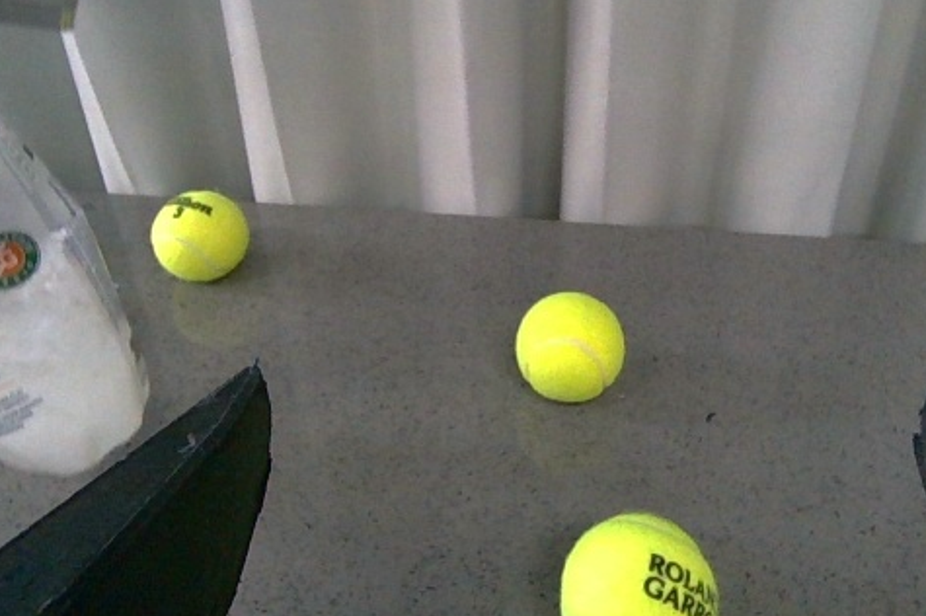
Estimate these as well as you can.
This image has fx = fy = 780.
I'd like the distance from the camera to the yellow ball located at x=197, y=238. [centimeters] approx. 57.0 centimeters
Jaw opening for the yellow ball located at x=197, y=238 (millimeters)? approx. 69 millimeters
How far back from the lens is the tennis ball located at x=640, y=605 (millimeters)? approx. 304 millimeters
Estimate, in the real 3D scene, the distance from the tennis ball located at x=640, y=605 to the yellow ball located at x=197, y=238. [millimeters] approx. 413 millimeters
